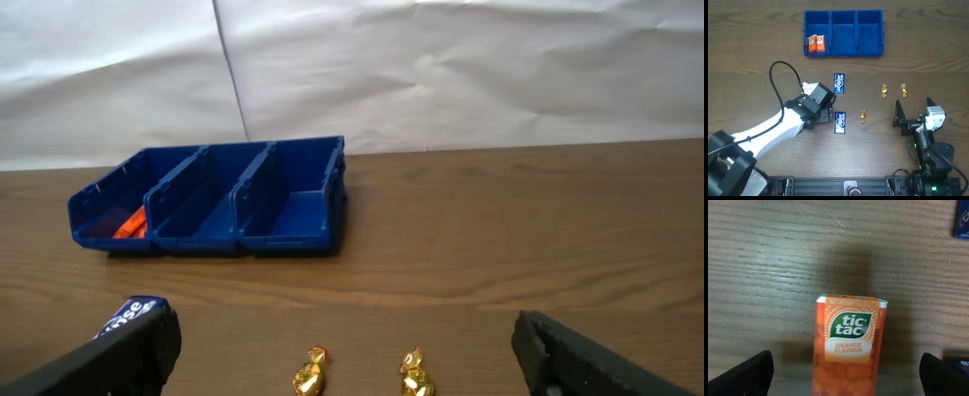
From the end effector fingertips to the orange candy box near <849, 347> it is 1.6 centimeters.
